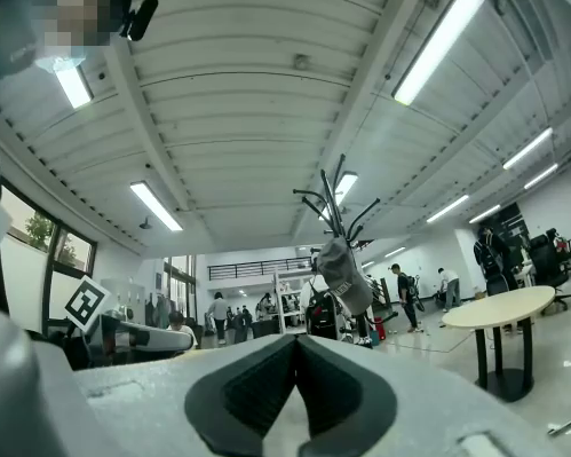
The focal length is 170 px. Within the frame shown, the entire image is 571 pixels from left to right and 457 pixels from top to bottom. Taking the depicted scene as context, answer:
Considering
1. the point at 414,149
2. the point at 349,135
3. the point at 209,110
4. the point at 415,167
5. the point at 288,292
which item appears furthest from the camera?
the point at 288,292

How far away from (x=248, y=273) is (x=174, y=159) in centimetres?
340.1

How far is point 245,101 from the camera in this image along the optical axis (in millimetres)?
1455

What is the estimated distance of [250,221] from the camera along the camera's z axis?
3.57 m

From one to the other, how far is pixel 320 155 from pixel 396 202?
2.20m

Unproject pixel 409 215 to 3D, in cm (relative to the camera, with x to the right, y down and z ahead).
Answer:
(327.8, -40.1, 401.8)

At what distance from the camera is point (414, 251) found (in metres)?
4.71

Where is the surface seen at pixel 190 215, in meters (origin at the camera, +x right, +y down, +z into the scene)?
(-1.699, -0.248, 2.942)

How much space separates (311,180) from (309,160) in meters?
0.40

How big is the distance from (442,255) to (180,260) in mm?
7722

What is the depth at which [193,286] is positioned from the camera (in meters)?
4.49

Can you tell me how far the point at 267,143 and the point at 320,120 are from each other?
2.135ft

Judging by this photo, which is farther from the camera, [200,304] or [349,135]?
[200,304]

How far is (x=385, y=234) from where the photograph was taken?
4.34 metres

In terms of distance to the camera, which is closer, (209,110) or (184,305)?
(209,110)

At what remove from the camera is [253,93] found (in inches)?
54.94

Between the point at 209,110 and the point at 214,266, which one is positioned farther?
the point at 214,266

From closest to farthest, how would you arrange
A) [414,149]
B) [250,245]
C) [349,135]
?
[349,135]
[414,149]
[250,245]

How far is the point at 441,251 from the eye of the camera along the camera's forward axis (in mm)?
4060

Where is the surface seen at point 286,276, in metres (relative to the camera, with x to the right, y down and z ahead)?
(0.018, 1.016, 3.573)

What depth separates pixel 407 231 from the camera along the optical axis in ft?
14.04

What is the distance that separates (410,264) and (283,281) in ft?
14.26

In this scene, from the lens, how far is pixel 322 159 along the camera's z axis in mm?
2197
